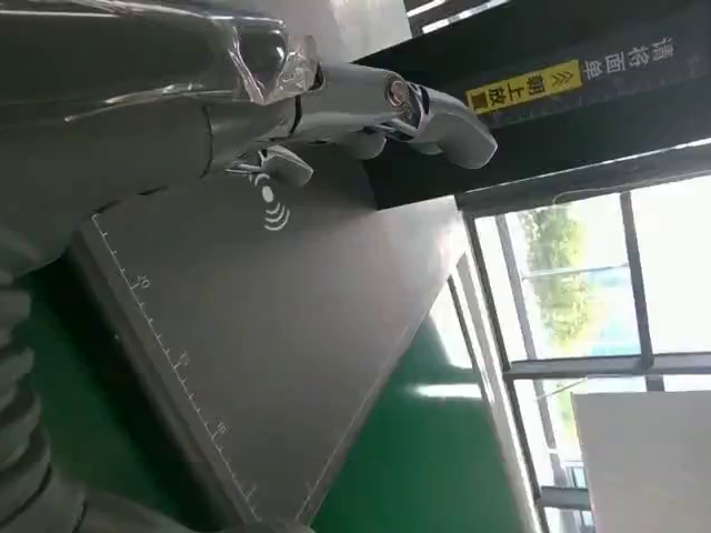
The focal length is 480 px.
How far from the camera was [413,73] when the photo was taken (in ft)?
1.420

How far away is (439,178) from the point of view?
18.74 inches

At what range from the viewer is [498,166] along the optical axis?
43.7 cm

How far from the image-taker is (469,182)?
46.0 centimetres
